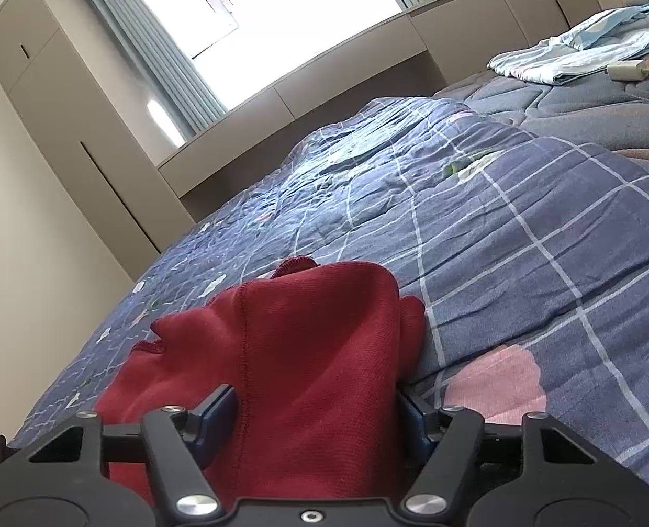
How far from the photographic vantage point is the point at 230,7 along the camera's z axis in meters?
1.941

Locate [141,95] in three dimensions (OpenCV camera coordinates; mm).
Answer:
(-1023, -975, 1894)

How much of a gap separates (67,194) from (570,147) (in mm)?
2230

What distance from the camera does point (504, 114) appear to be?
0.562m

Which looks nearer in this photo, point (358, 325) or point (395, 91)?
point (358, 325)

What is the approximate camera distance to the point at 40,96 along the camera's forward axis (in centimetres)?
156.2

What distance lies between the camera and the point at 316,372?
144 mm

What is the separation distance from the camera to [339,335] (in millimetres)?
153

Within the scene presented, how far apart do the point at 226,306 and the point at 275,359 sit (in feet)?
0.159

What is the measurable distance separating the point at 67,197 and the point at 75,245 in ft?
0.999

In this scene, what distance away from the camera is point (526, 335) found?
145 mm

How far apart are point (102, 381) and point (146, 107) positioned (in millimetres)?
1916

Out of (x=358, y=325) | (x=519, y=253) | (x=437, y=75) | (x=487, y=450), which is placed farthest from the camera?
(x=437, y=75)

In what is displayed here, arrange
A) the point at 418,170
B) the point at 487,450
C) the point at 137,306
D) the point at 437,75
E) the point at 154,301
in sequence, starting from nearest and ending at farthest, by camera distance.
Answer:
the point at 487,450 < the point at 418,170 < the point at 154,301 < the point at 137,306 < the point at 437,75

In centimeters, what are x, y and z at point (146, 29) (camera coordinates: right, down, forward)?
(-102.0, -140.1, 181.6)

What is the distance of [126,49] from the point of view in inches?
72.68

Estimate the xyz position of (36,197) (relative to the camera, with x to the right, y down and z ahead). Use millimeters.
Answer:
(-1454, -376, 1574)

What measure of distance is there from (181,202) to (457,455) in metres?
1.938

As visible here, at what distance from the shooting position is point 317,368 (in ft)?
0.476

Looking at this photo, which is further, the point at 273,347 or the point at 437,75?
the point at 437,75

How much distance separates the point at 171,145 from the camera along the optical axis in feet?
6.526

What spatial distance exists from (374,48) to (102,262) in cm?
169.7

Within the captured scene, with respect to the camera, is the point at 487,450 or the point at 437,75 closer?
the point at 487,450
